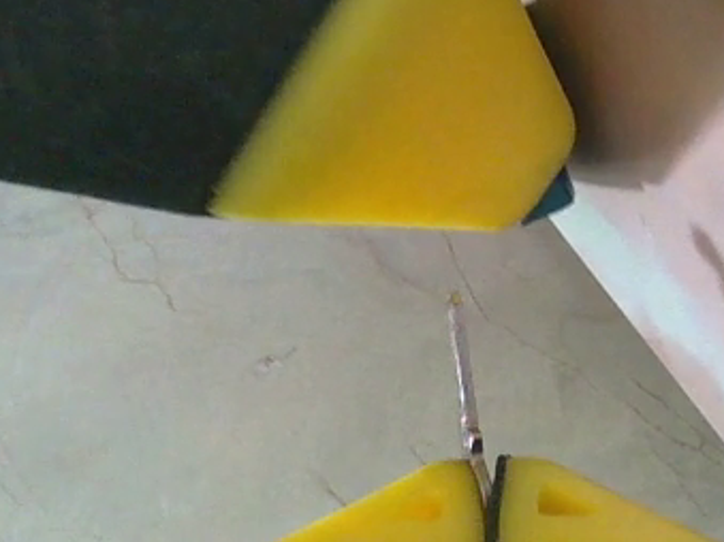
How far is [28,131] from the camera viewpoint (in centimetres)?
7.0

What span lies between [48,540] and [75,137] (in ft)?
0.556

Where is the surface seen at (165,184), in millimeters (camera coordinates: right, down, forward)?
(-16, -7, 73)

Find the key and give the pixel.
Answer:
(466, 385)

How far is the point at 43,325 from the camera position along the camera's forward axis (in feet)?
0.819

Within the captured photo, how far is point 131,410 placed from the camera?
221mm

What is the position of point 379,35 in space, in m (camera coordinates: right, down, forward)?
(0.002, -0.020, 0.071)

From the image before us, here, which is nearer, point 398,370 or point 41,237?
point 398,370

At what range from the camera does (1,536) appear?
0.726ft

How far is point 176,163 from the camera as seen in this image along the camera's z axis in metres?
0.072

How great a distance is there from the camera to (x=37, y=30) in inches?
2.63

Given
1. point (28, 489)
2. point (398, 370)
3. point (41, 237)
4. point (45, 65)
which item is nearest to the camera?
point (45, 65)

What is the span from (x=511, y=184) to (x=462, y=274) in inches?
4.08

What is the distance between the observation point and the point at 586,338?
174 mm

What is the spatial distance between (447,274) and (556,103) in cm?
10.8

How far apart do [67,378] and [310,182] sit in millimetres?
180

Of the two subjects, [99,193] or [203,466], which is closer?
[99,193]

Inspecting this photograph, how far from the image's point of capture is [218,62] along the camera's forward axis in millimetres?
70

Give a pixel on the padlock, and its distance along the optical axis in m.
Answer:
(545, 199), 0.099 m
